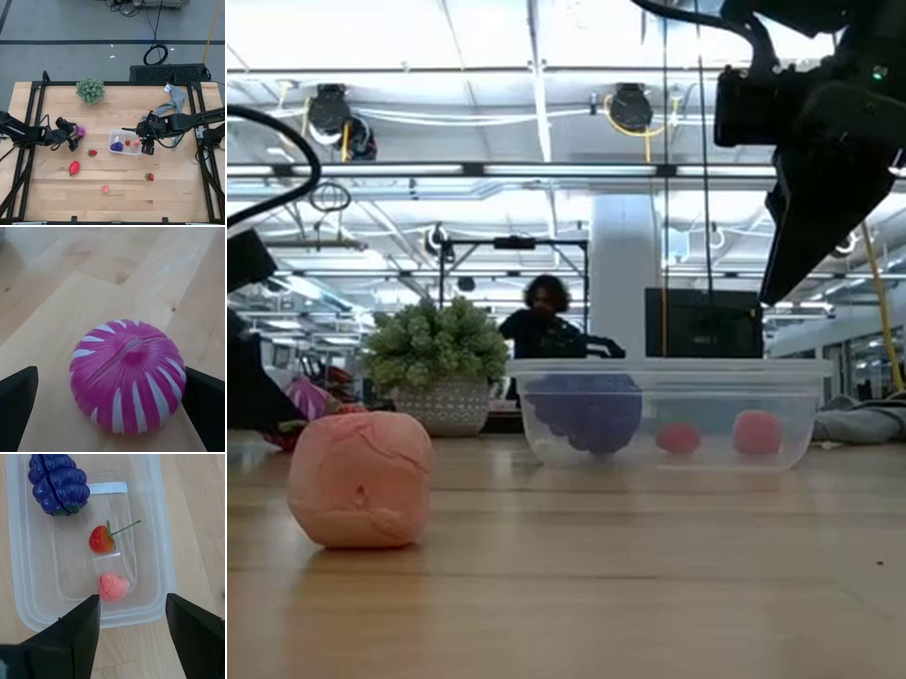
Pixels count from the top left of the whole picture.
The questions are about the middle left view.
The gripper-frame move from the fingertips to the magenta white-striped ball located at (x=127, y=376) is 0.2 in to the right, 0.6 in up and 1.0 in back.
